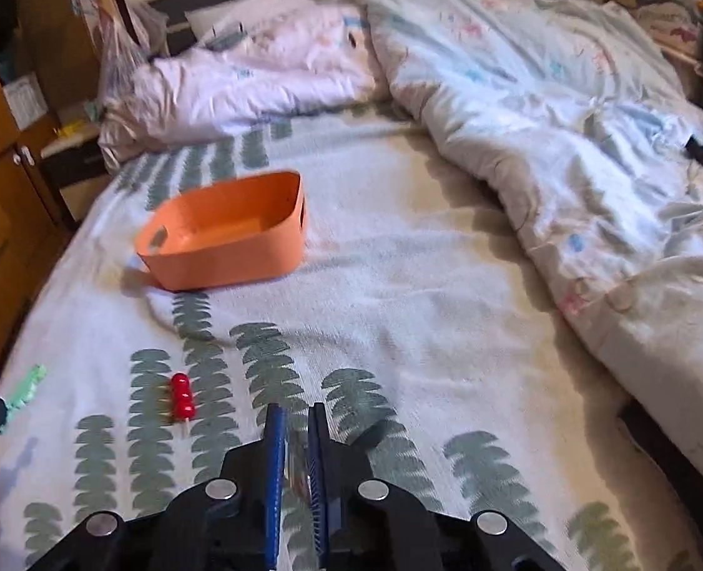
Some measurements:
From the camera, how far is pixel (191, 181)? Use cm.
63.6 cm.
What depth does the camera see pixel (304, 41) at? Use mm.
836 mm.
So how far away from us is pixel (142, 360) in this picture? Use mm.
355 mm.
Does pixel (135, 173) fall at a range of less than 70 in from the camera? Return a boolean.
True
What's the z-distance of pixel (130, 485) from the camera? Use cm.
25.3 cm.
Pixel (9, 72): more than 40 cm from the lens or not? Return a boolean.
True
